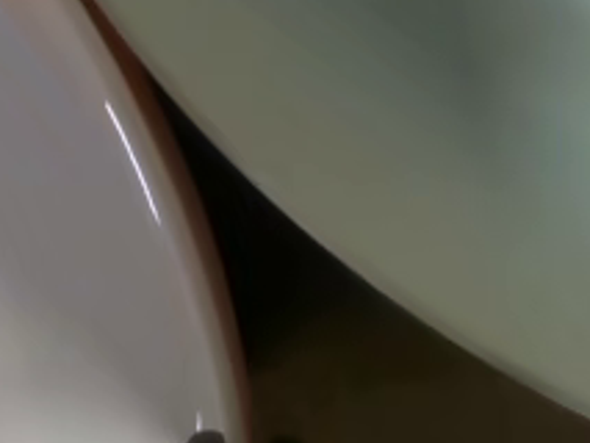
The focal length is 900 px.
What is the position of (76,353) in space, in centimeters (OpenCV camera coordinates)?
(-2.6, 1.5, 10.6)

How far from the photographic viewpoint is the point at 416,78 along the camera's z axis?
8.0cm

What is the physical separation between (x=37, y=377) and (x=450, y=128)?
2.36 inches

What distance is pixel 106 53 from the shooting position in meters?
0.090

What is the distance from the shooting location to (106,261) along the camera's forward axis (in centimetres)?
10.0

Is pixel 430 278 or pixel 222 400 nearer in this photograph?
pixel 430 278

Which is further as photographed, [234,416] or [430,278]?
[234,416]

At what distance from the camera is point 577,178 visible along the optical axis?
0.271ft

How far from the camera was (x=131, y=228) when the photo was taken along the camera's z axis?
9.7 cm

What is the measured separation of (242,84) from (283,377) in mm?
48

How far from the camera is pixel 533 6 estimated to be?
0.264 feet

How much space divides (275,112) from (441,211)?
1.7 centimetres

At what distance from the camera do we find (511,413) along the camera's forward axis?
0.105 m

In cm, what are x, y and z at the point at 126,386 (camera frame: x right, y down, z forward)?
(-2.0, 1.9, 10.5)

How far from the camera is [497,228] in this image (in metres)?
0.080

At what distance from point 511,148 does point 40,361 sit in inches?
2.41

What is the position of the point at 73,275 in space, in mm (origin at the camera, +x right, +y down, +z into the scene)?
(-25, 6, 102)

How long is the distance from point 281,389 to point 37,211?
0.120ft

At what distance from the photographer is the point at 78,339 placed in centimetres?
10.5

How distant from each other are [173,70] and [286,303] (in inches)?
1.60
